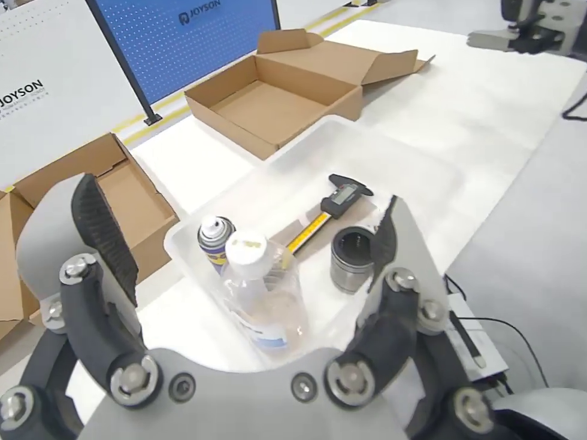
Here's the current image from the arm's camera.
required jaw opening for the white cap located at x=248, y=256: 28mm
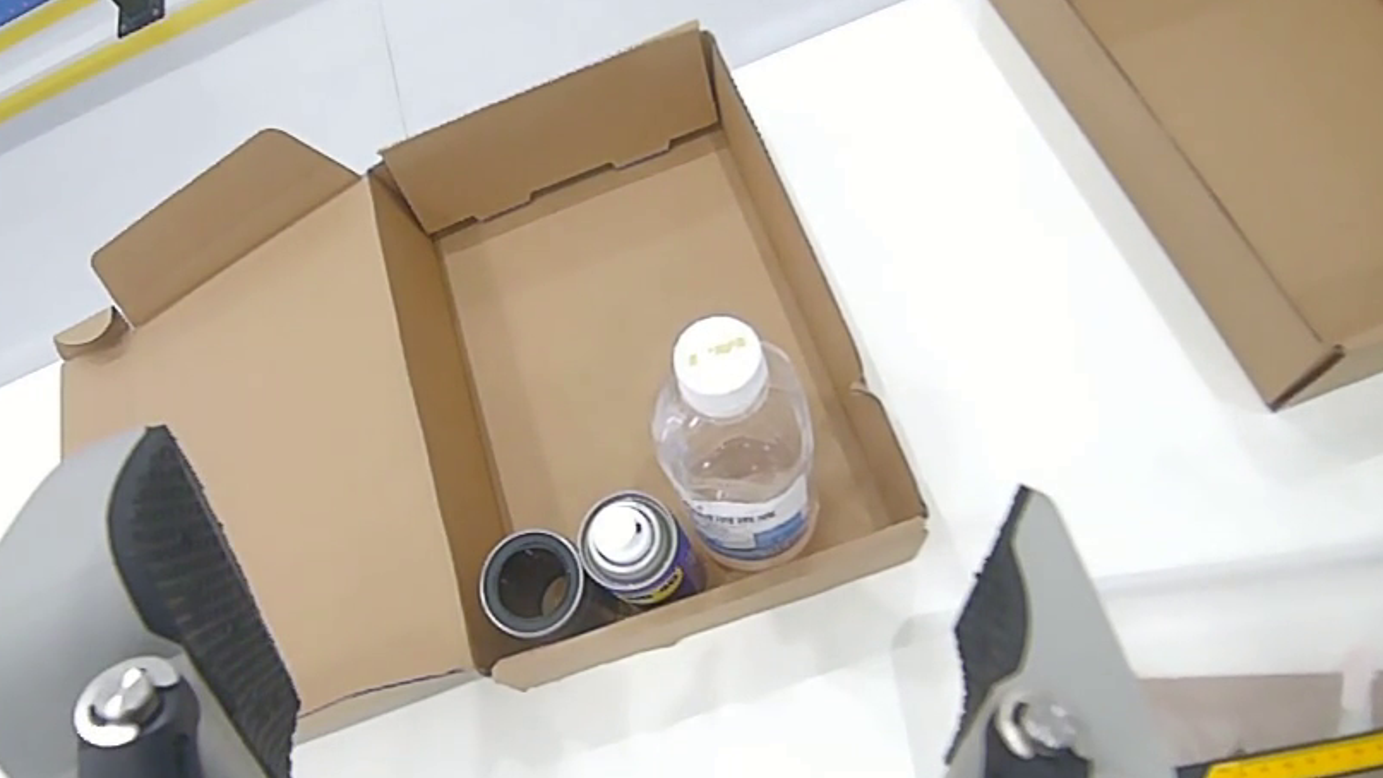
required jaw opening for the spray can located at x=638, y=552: 42mm
